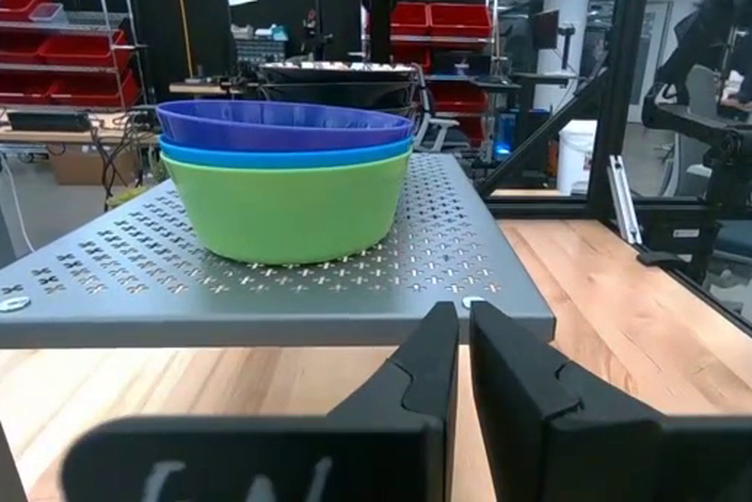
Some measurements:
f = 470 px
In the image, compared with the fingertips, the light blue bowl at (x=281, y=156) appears higher.
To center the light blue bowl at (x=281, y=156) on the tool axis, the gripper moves 6.4cm left and 2.6cm up.
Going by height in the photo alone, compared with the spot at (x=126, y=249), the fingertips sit lower.
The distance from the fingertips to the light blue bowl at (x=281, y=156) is 10.7cm.
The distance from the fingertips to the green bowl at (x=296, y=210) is 10.9cm.
